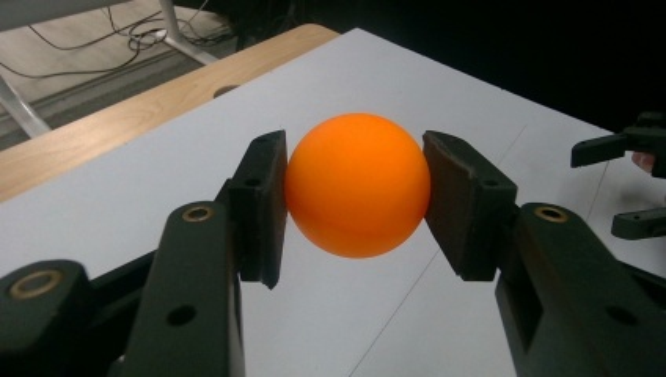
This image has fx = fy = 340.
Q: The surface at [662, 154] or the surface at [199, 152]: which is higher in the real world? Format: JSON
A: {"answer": "surface at [662, 154]"}
